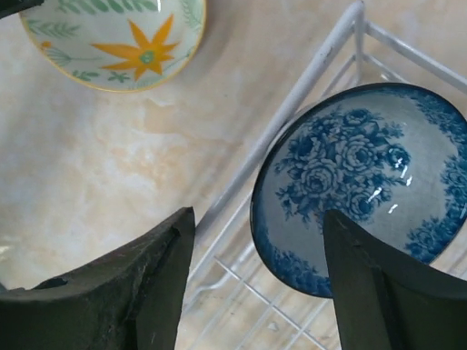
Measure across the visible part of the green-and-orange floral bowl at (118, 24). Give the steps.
Actual size ≈ 12.1 cm
Edges: (21, 18), (204, 18)
Size in pixels = 204 - 21 = 183 px
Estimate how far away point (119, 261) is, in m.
0.09
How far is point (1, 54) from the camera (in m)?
0.35
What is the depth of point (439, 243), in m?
0.20
